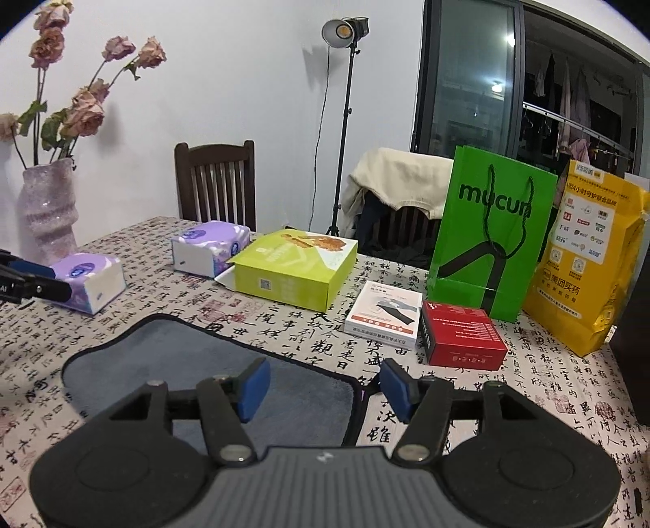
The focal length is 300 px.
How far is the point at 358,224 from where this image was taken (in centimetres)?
132.6

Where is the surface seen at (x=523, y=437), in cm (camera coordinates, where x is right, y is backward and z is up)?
(4.5, -5.3, -3.3)

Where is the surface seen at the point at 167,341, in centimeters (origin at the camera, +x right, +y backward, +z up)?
(-18.8, -31.9, -5.8)

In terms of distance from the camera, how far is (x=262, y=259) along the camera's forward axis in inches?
18.02

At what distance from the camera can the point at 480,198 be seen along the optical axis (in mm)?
399

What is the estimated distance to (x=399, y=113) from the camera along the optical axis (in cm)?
154.9

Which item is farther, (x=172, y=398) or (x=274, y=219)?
(x=274, y=219)

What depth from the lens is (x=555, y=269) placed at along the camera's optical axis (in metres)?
0.399

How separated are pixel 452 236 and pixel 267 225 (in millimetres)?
1157

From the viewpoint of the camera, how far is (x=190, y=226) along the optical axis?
0.753m

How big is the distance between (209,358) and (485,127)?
6.578 feet

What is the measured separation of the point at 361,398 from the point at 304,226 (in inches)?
62.77

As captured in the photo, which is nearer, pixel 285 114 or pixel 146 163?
pixel 146 163

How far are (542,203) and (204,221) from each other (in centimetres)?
101.2

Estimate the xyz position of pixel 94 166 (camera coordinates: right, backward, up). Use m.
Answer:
(-0.605, -0.560, 0.330)

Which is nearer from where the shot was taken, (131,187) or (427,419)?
(427,419)

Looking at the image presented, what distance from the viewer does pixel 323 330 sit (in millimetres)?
401

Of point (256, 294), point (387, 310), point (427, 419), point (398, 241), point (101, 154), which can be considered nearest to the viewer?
point (427, 419)

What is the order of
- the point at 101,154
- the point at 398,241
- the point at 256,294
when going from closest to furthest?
1. the point at 256,294
2. the point at 101,154
3. the point at 398,241

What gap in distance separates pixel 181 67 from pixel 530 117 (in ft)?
8.611

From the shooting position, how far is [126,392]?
0.227 metres

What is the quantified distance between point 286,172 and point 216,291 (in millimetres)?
1212

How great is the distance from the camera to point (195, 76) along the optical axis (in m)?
0.751
